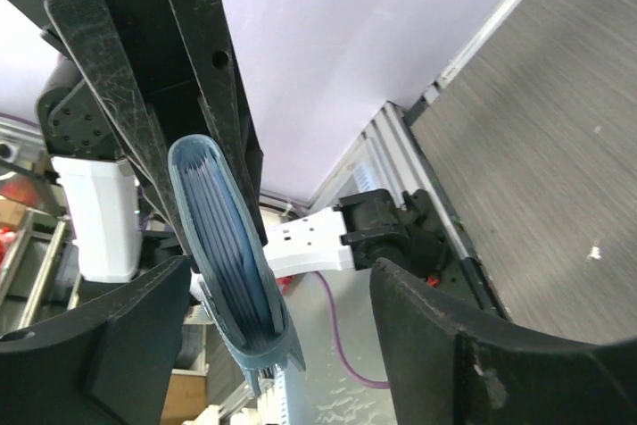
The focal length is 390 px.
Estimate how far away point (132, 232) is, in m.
0.38
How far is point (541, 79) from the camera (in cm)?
43.3
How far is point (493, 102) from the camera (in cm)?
48.3
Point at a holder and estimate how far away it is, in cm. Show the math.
Location: (225, 240)
Opposite edges: (202, 273), (262, 250)
Size in the image = sqrt((262 - 202)^2 + (273 - 250)^2) = 64 px
Physical size ≈ 2.3 cm
Distance = focal length * physical size / size in the image = 390 * 2.3 / 64 = 14.0 cm
